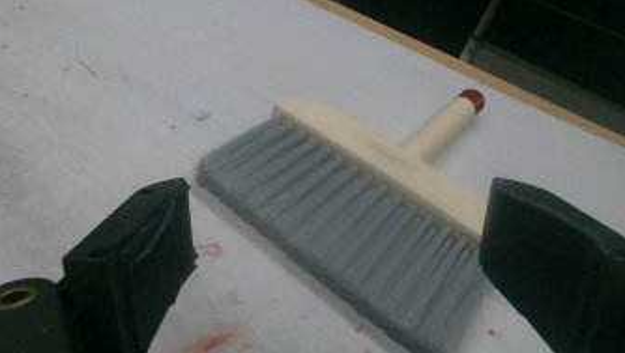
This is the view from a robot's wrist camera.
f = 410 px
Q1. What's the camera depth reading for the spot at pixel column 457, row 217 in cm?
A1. Its depth is about 21.0 centimetres.

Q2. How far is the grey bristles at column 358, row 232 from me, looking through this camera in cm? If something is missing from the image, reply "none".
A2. 20.2 centimetres.

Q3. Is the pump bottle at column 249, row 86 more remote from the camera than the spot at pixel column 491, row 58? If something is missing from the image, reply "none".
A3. none

